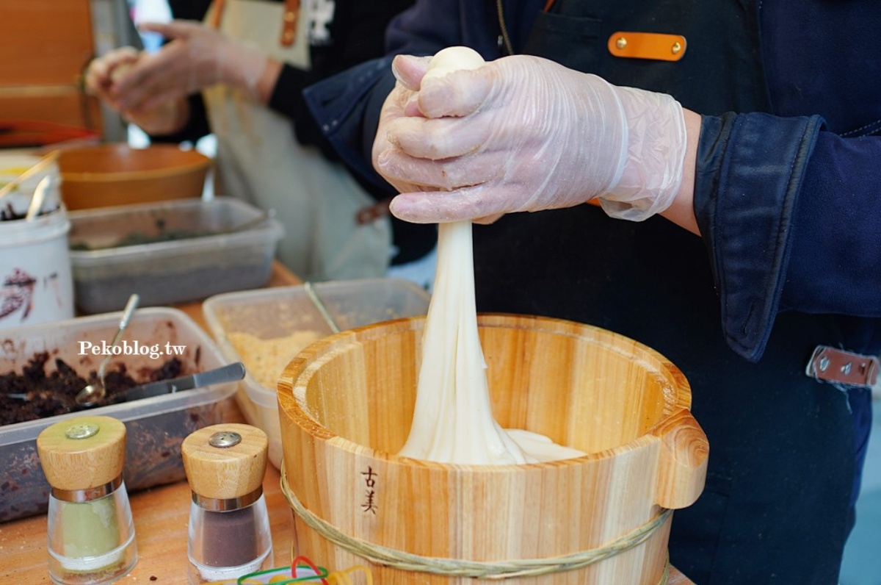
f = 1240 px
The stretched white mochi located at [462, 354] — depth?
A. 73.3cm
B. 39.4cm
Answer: A
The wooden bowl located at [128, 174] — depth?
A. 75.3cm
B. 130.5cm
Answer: B
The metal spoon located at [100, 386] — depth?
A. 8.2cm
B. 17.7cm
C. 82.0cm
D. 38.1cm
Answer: C
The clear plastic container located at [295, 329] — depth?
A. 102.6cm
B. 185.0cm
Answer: A
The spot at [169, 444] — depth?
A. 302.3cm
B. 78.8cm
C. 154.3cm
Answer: B
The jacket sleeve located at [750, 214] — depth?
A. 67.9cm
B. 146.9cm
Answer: A
